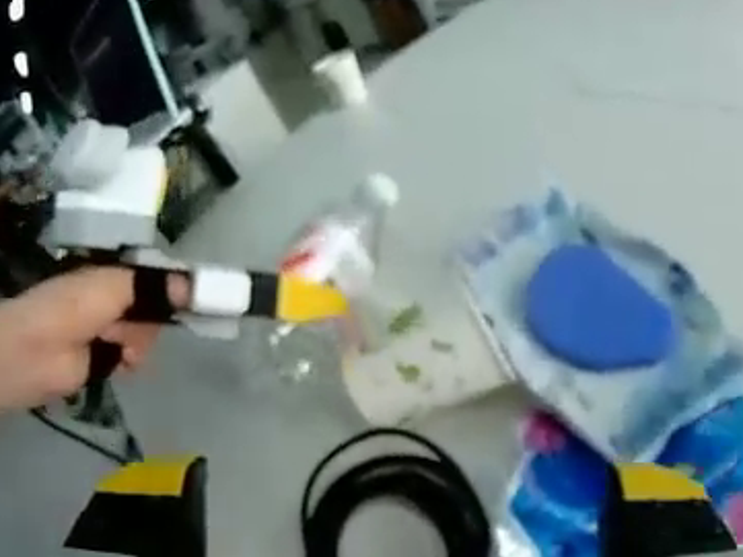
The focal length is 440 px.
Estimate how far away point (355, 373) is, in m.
0.231
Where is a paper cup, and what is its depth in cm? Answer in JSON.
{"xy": [437, 366], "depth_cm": 21.7}
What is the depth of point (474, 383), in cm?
21.8
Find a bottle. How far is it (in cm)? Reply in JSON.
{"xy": [336, 249], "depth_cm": 29.0}
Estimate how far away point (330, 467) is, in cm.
25.3
